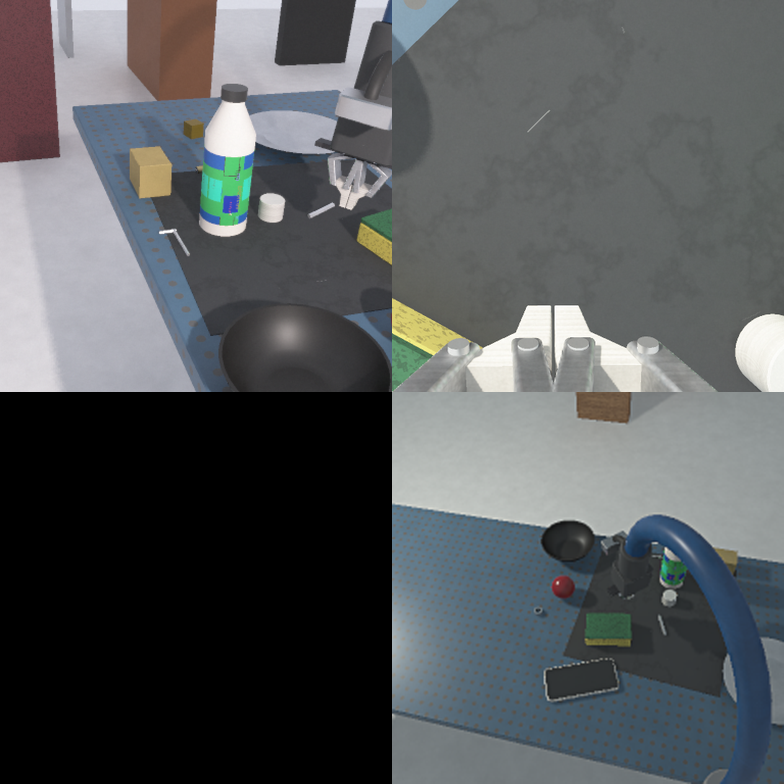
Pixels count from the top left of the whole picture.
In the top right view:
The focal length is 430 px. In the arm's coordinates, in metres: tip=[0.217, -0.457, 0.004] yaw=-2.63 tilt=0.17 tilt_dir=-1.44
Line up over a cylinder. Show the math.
Cylinder: pixel (776, 354)
Where the gripper would land: (543, 286)
Error right in the picture ≈ 0.087 m
Error up in the picture ≈ -0.021 m
Picture right, in the arm's axes = (cos(yaw), sin(yaw)) = (cos(-2.63), sin(-2.63)) = (-0.872, -0.490)
Picture up, in the arm's axes = (-sin(yaw), cos(yaw)) = (0.490, -0.872)
Move = error right × picture right + error up × picture up = 0.087 × (-0.872, -0.490) + (-0.021) × (0.490, -0.872) = (-0.086, -0.024) m
Target = tip + move = (0.217, -0.457) + (-0.086, -0.024) = (0.131, -0.481) m
Distance to move = √((-0.086)² + (-0.024)²) = 0.089 m
Lined up before the move (within 0.02 m)? 0.089 ≥ 0.02, so no
